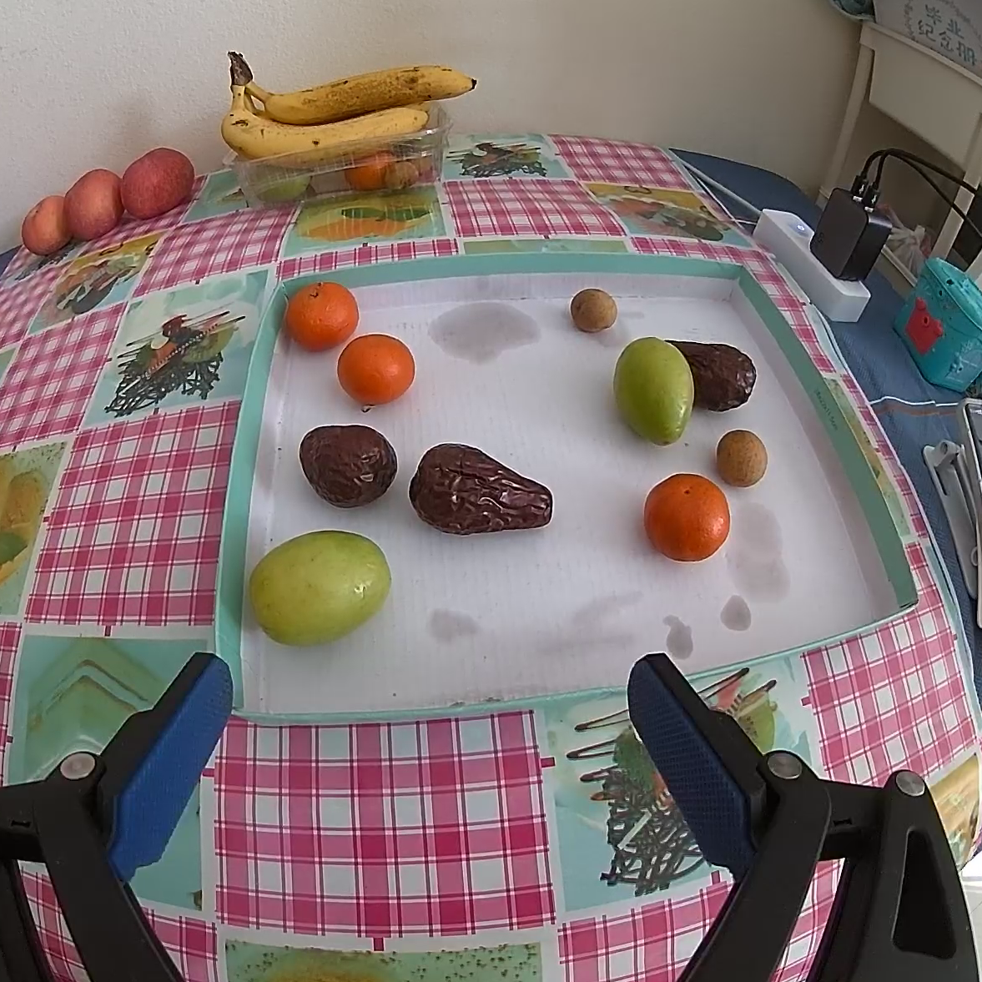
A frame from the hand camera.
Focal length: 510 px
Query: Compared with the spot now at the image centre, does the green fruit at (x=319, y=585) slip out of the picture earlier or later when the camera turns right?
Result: Earlier.
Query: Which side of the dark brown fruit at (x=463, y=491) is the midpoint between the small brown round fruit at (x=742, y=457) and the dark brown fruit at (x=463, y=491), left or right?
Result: Right.
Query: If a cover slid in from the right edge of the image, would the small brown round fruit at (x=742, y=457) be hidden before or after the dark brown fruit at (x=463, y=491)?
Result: Before.
